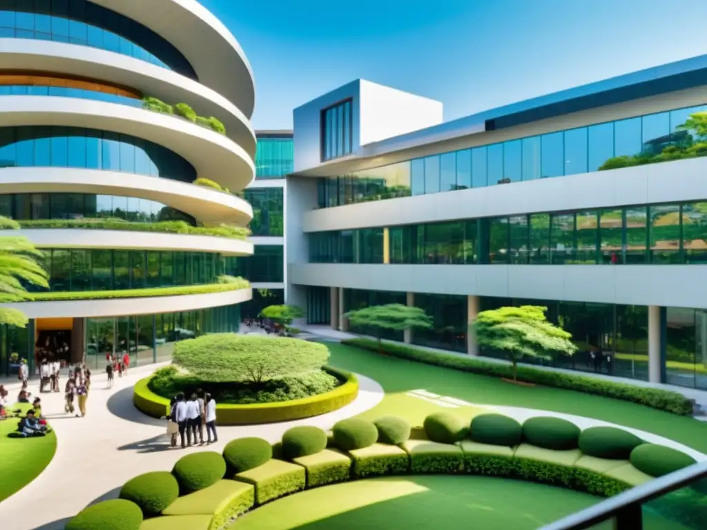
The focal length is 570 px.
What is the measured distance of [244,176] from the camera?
5125cm

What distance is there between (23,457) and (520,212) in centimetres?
2955

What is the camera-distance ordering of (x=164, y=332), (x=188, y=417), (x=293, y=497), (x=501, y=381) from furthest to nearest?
(x=164, y=332), (x=501, y=381), (x=188, y=417), (x=293, y=497)

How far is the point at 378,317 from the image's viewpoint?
41.4 meters

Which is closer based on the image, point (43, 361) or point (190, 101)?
point (43, 361)

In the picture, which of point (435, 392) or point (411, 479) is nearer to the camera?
point (411, 479)

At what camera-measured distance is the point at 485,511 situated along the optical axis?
48.9 feet

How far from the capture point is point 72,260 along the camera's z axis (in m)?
35.0

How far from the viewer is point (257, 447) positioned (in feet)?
53.7

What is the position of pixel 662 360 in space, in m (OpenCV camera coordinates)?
(16.48, 5.10, 30.52)

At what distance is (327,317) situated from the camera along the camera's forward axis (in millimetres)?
60844

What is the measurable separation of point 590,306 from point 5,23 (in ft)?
126

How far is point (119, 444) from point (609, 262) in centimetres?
2668

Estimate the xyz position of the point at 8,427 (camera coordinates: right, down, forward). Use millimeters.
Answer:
(-13384, 6310, 22203)

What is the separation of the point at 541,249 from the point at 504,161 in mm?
6568

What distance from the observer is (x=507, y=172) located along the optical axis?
3778 cm

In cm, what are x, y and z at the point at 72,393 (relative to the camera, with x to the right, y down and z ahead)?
(-1233, 564, 2506)

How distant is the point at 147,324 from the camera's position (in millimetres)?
37438

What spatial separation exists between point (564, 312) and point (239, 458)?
81.7ft

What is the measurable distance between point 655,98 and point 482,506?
975 inches

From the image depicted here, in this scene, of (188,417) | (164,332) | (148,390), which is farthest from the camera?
(164,332)

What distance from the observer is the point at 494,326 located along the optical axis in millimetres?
31281

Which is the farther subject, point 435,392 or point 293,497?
point 435,392
